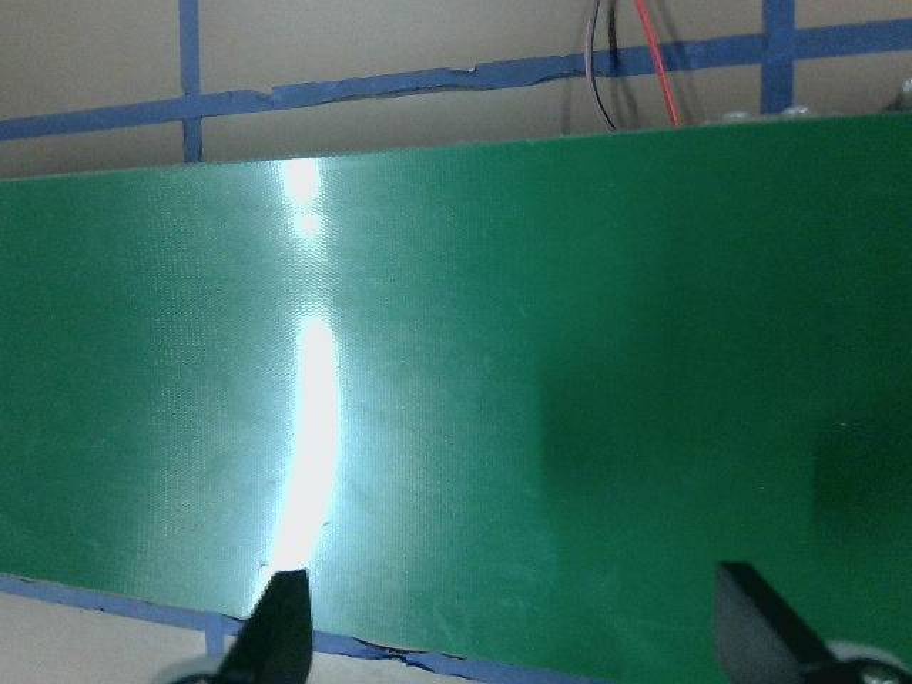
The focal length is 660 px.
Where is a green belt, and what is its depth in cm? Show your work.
Location: (307, 413)
Edge pixels: (456, 148), (456, 653)
Size in pixels = 653 - 148 = 505 px
Physical size ≈ 14.8 cm
Distance from the camera = focal length * physical size / size in pixels = 660 * 14.8 / 505 = 19.3 cm
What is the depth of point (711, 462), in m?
0.17
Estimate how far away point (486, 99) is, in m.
0.25
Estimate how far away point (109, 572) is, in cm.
23.6
